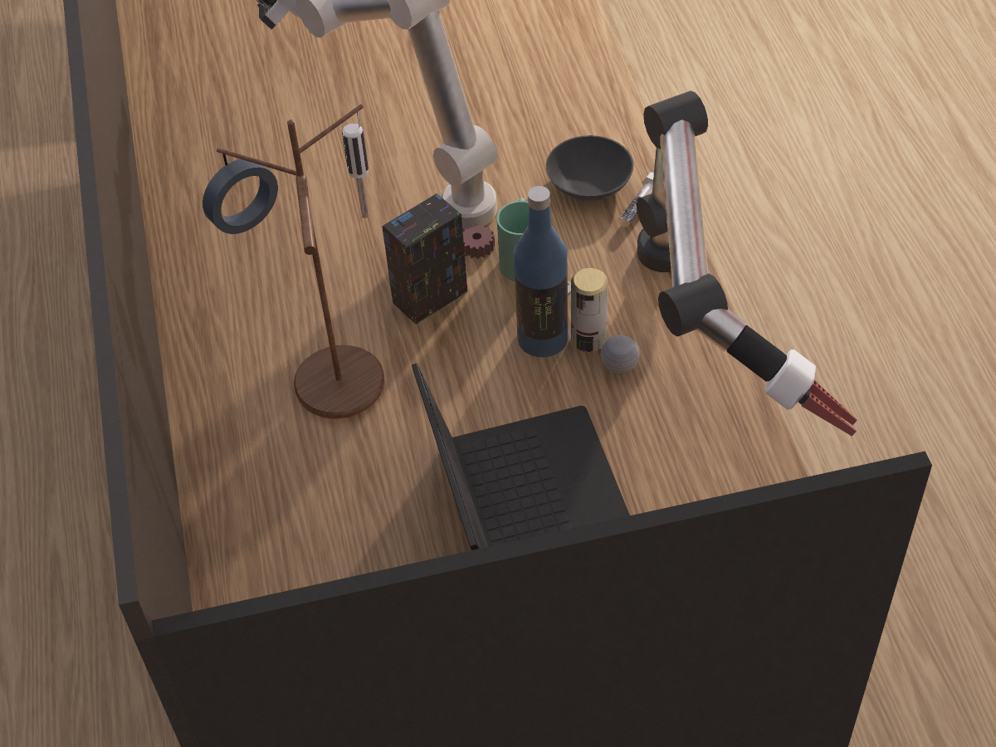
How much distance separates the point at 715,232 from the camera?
3519 mm

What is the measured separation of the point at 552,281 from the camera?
7.259 ft

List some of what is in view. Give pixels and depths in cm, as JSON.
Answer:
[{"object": "box", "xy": [426, 258], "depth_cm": 230.2}, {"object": "bottle", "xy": [541, 281], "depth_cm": 220.8}]

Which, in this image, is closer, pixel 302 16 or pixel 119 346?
pixel 119 346

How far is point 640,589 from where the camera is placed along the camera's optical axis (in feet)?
5.943

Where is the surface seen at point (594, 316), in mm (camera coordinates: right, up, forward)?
(140, 82, 2273)

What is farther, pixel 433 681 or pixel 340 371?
pixel 340 371

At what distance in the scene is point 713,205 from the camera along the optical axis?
11.725 ft

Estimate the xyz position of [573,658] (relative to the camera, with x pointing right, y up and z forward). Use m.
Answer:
(0.091, -0.345, 1.900)

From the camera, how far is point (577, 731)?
2053 millimetres

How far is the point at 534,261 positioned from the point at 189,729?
78.9cm

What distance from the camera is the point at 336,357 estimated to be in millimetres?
2266

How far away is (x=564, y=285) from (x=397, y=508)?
39.6 centimetres

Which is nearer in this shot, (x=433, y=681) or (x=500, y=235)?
(x=433, y=681)

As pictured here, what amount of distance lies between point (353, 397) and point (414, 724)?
1.768 ft

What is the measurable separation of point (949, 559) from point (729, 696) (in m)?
1.040

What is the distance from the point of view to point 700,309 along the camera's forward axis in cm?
204.3

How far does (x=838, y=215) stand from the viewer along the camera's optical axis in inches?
139.31
